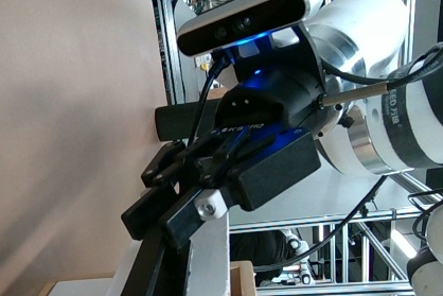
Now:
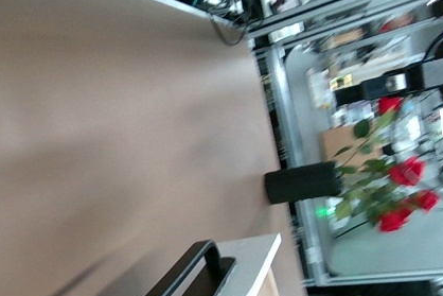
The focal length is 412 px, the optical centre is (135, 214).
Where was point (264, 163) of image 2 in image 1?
[155, 97]
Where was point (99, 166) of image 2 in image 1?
out of view
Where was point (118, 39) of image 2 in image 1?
out of view
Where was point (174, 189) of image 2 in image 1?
[67, 84]
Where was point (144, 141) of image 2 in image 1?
[33, 9]
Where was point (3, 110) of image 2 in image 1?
out of view
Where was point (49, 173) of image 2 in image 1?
out of view
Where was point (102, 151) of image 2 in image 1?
out of view
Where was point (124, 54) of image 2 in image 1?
out of view
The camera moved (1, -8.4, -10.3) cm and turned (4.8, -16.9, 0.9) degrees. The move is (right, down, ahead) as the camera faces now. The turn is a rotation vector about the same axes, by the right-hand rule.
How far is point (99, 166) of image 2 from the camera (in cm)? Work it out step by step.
Same point in image 1: out of view, so can't triangulate
Estimated depth: about 48.3 cm
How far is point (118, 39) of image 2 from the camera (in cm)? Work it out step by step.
Same point in image 1: out of view, so can't triangulate
Estimated depth: about 56.5 cm
